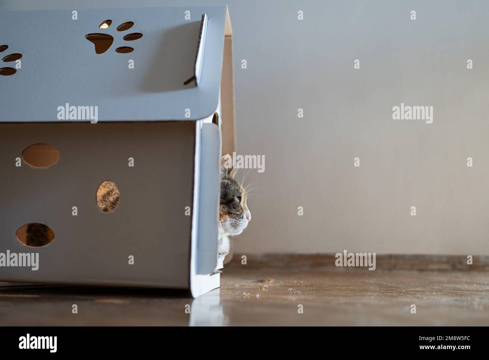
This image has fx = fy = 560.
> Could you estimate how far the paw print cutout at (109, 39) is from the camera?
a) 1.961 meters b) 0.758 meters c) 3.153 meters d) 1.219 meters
b)
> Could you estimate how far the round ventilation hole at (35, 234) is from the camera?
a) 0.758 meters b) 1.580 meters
a)
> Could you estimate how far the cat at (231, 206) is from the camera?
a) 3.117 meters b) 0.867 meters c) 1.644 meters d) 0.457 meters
b)
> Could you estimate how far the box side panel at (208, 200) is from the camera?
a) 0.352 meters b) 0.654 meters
b)
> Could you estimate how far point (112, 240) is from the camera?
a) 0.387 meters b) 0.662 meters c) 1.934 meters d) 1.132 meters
b)
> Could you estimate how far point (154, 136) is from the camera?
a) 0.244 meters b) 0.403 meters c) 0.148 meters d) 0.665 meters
d)
